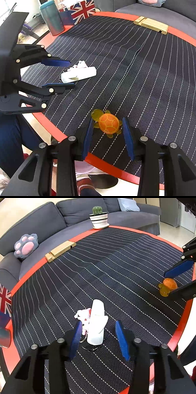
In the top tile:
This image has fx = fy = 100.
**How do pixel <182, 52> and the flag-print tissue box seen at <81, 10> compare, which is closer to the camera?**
pixel <182, 52>

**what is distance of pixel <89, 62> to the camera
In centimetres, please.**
22.6 cm

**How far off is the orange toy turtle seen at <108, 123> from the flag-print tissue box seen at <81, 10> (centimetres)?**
46.7 cm

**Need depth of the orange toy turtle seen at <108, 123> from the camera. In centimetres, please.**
11.5 cm

